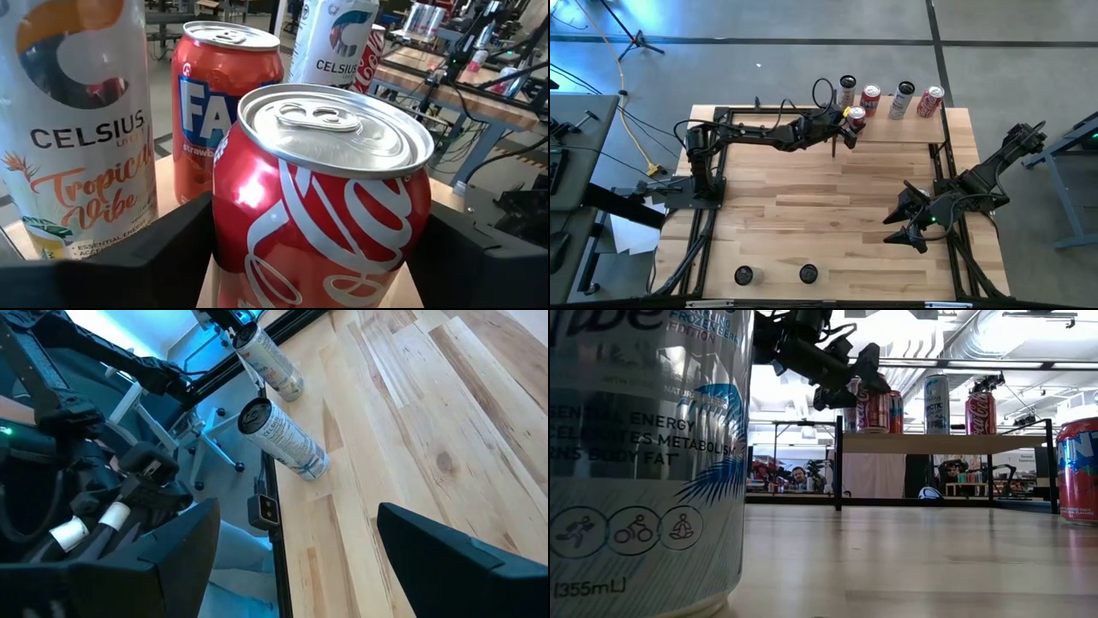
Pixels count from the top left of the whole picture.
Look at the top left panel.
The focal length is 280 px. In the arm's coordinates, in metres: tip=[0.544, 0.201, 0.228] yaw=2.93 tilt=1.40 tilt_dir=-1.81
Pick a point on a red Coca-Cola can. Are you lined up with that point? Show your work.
Red Coca-Cola can: at (325, 197)
Going straight down, the gripper lands at: (301, 204)
Error right in the picture ≈ -0.004 m
Error up in the picture ≈ -0.035 m (as if seen from straight overhead; perspective puts the point's pixel above the landing spot)
Picture right, in the arm's axes = (cos(yaw), sin(yaw)) = (cos(2.93), sin(2.93)) = (-0.978, 0.210)
Picture up, in the arm's axes = (-sin(yaw), cos(yaw)) = (-0.210, -0.978)
Move = error right × picture right + error up × picture up = -0.004 × (-0.978, 0.210) + (-0.035) × (-0.210, -0.978) = (0.011, 0.033) m
New position = tip + move = (0.544, 0.201) + (0.011, 0.033) = (0.555, 0.234) m
Length of the move = √(0.011² + 0.033²) = 0.035 m
Lined up (within 0.02 m)? 0.035 ≥ 0.02, so no
